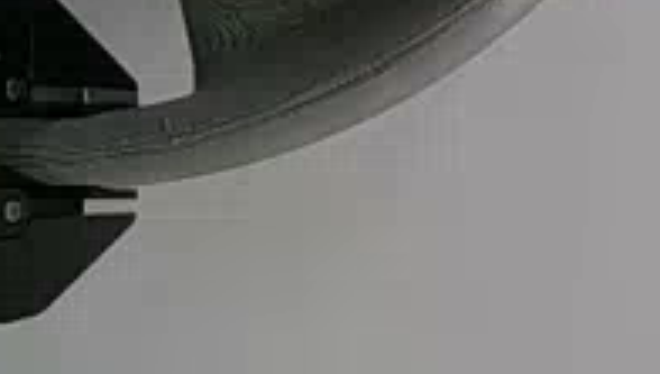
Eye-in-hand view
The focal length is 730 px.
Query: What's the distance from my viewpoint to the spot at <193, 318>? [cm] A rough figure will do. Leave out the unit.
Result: 27
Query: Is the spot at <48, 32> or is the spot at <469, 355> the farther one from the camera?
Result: spot at <469, 355>
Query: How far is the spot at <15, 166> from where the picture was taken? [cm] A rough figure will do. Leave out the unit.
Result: 14
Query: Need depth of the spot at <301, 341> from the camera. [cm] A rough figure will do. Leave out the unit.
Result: 26
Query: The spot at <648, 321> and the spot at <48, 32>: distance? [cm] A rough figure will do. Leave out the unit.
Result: 21
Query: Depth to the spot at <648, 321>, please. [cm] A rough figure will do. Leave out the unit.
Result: 24
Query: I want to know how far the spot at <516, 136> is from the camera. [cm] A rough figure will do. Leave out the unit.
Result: 24
